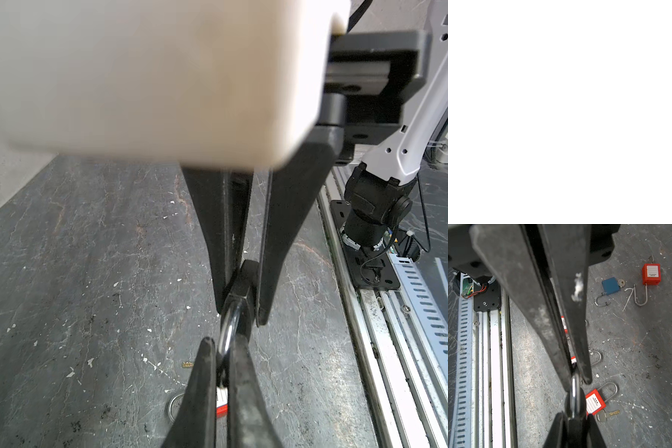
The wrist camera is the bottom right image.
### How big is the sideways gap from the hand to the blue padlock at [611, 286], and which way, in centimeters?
9.8 centimeters to the right

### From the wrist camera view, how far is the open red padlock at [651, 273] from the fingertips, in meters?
0.390 meters

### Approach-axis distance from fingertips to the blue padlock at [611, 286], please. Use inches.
13.0 inches

